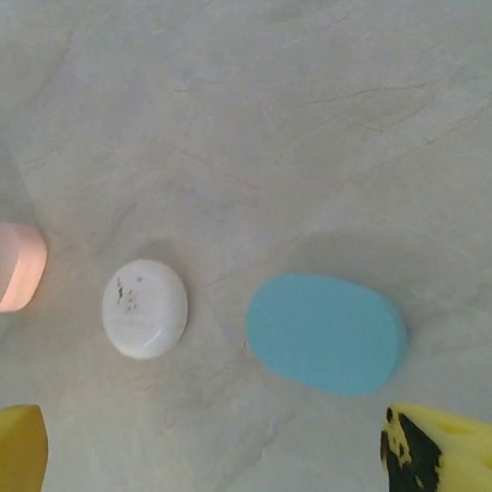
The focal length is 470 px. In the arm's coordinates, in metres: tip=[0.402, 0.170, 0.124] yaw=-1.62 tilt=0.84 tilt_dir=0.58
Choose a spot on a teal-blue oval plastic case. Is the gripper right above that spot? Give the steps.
Teal-blue oval plastic case: pixel (327, 332)
Spot straight below the gripper: (350, 389)
Offset right in the picture ≈ -0.007 m
Offset up in the picture ≈ 0.020 m
Picture right, in the arm's axes = (cos(yaw), sin(yaw)) = (cos(-1.62), sin(-1.62)) = (-0.049, -0.999)
Picture up, in the arm's axes = (-sin(yaw), cos(yaw)) = (0.999, -0.049)
Move = offset right × picture right + offset up × picture up = -0.007 × (-0.049, -0.999) + 0.020 × (0.999, -0.049) = (0.020, 0.006) m
Target = tip + move = (0.402, 0.170) + (0.020, 0.006) = (0.422, 0.176) m
Distance to move = √(0.020² + 0.006²) = 0.021 m
Lined up (within 0.02 m)? 0.021 ≥ 0.02, so no
